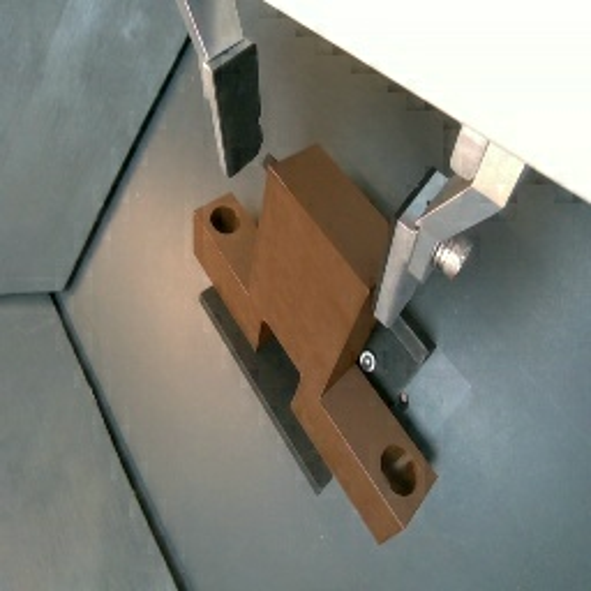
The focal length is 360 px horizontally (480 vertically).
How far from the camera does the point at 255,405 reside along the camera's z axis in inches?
10.23

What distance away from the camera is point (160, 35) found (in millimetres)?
292

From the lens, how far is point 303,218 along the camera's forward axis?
147 mm

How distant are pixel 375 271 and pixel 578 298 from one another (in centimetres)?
12.1

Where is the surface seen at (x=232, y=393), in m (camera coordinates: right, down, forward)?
(-0.042, 0.055, 0.269)

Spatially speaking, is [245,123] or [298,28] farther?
[298,28]

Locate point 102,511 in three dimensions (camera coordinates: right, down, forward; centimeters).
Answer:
(-15.0, 13.1, 28.8)

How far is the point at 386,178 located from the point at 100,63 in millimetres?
243

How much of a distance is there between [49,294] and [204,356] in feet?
0.681

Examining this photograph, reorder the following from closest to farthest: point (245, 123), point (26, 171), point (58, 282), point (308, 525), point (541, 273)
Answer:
point (245, 123), point (541, 273), point (308, 525), point (26, 171), point (58, 282)

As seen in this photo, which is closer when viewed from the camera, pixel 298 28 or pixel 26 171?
pixel 298 28

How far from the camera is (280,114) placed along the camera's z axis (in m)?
0.260

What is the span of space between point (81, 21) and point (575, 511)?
40.5 cm

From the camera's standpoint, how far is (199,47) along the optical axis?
0.134m

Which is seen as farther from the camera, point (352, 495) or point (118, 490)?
point (118, 490)

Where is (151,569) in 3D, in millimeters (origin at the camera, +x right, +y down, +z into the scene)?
(-107, 160, 277)

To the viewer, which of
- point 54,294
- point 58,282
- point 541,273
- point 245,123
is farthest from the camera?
point 54,294

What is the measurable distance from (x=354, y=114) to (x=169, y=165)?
161 millimetres

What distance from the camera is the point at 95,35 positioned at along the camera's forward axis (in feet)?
0.940

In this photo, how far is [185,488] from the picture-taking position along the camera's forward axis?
0.284 m

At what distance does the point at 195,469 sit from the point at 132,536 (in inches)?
2.61

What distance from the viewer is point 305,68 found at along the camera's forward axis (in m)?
0.253

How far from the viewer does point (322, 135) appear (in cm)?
24.6
